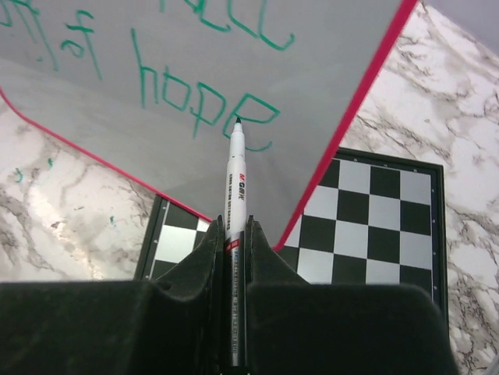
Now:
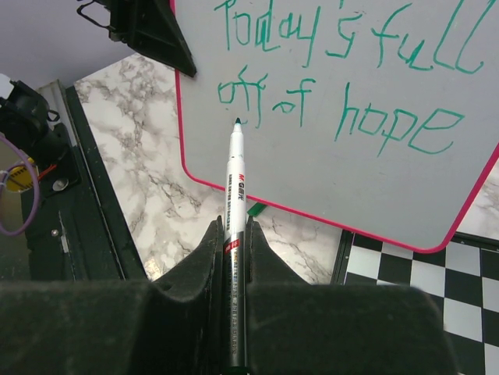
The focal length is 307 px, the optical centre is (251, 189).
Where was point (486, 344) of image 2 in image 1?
[301, 248]
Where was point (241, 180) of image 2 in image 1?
moved
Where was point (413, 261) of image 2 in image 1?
hidden
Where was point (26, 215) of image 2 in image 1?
out of view
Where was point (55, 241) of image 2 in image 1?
out of view
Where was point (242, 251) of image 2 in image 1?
on the gripper
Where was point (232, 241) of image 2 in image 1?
moved
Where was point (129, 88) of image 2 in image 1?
out of view
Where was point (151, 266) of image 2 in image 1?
out of view
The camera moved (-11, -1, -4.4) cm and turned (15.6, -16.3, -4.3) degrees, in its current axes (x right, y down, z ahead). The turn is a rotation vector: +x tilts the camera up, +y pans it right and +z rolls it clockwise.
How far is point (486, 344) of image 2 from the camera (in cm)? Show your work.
In image 1: (301, 248)
Lens distortion: small
With the camera's turn undone = (301, 248) rotated by (-15.6, 16.3, 4.3) degrees = (400, 362)
Shift in x = 400 - 486 = -86 px
Pixels from centre = 400 - 251 = 149 px
Depth = (focal length * move right - pixels from centre * move ahead) / shift = (307 * (-11) - 149 * (-4.4)) / (-86) = (-3377 - (-655.6)) / (-86) = -2721.4 / (-86) = 31.6 cm
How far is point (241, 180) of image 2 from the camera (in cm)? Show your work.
In image 1: it moved, so can't triangulate
Depth by eye ≈ 14.6 cm
